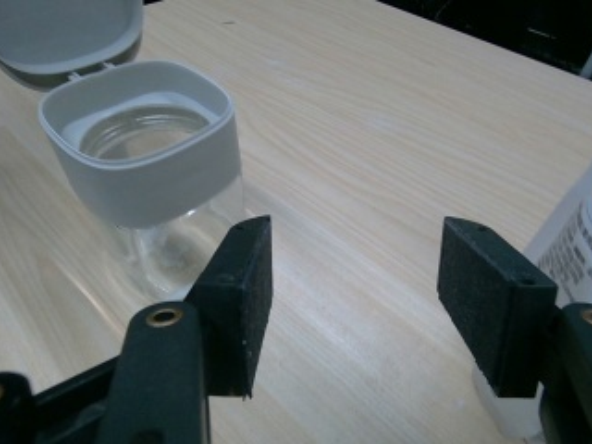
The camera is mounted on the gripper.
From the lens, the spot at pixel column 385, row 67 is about 43 cm away.
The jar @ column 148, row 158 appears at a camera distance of 16 cm.
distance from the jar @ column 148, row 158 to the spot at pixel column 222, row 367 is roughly 11 cm
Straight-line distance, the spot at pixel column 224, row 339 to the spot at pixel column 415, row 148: 30 cm.
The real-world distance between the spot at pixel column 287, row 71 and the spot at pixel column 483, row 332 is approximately 39 cm.
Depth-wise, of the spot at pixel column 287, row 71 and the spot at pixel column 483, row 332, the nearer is the spot at pixel column 483, row 332.
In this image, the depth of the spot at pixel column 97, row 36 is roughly 20 cm.
